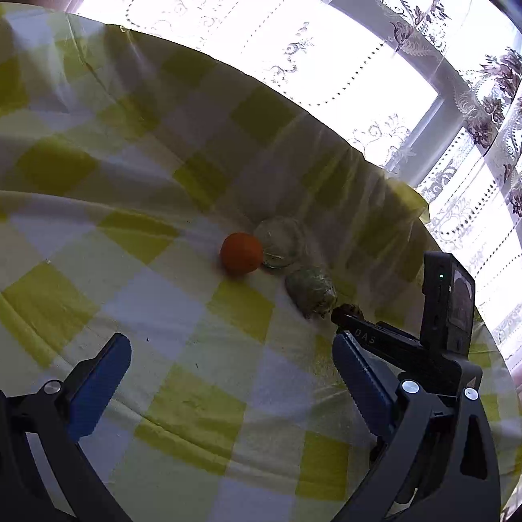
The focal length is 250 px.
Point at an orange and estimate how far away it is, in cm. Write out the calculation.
Pixel: (240, 254)
Opposite edges: (238, 232), (244, 274)
Apparent size = √((244 - 238)² + (274 - 232)²) = 42 px
Physical size ≈ 4.0 cm
Distance from the camera = focal length · physical size / apparent size = 250 · 4.0 / 42 = 23.8 cm
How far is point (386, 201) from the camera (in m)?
0.275
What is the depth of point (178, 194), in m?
0.246
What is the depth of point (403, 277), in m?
0.305
